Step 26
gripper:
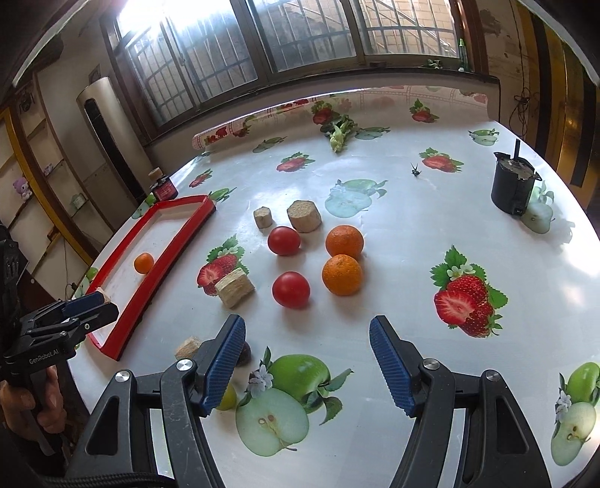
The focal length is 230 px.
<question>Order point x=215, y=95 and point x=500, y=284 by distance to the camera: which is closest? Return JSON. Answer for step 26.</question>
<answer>{"result": "point x=500, y=284"}</answer>
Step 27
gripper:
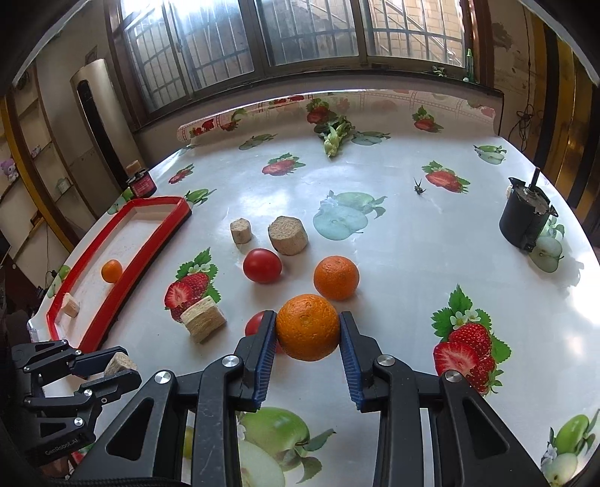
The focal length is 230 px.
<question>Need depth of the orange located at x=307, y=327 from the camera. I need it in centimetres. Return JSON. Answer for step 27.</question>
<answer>{"result_cm": 10.2}</answer>
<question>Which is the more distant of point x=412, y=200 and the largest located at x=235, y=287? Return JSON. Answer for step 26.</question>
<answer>{"result": "point x=412, y=200"}</answer>
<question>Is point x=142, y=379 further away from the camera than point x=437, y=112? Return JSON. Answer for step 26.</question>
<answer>{"result": false}</answer>
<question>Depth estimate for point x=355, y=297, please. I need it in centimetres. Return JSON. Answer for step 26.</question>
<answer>{"result_cm": 19.7}</answer>
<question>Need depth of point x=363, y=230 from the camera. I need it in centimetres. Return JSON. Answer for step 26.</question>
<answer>{"result_cm": 24.9}</answer>
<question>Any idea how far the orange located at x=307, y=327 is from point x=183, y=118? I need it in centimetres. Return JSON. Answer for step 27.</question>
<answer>{"result_cm": 191.1}</answer>
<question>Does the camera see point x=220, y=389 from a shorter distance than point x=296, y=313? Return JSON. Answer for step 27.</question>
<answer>{"result": true}</answer>
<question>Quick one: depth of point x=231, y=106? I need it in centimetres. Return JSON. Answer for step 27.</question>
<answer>{"result_cm": 121.9}</answer>
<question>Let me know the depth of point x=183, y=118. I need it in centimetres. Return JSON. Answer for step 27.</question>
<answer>{"result_cm": 134.5}</answer>
